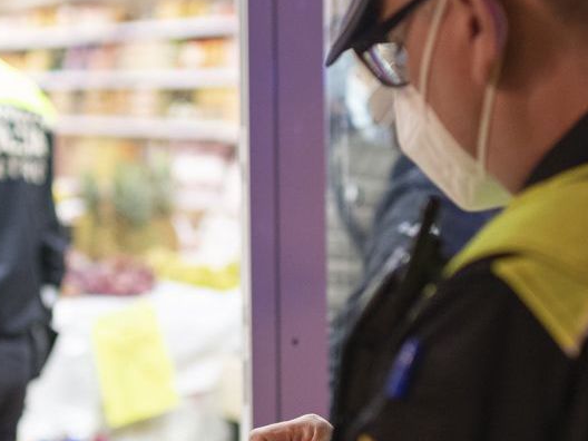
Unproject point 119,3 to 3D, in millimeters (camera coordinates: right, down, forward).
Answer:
(-1365, -1700, 9120)

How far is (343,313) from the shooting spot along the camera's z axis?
208cm

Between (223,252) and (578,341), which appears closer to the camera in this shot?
(578,341)

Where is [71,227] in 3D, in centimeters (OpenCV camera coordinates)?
(-110, 4, 577)

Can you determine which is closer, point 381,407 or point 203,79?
point 381,407

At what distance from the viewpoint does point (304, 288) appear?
1.93 m

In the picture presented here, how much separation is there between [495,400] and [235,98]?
22.1 ft

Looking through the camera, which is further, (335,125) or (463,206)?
(335,125)

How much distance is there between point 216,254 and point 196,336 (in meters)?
0.88

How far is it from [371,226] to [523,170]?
121 centimetres

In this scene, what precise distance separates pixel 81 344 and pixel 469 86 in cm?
316

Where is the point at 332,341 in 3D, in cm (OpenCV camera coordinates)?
(7, 21, 208)

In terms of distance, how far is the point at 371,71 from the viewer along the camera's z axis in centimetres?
106

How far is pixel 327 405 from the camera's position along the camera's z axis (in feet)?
6.46

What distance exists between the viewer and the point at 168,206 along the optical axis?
5.89m

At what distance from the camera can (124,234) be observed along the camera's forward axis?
18.8ft

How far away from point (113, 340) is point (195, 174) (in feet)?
12.5

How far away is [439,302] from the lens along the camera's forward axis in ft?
2.50

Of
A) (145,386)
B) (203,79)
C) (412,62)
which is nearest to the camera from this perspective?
(412,62)

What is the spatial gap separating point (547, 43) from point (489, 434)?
0.29 m

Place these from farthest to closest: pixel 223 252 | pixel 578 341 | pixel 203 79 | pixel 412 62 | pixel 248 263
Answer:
pixel 203 79 > pixel 223 252 > pixel 248 263 > pixel 412 62 > pixel 578 341

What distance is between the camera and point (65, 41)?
9.00 m

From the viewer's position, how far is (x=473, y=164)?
0.96 m
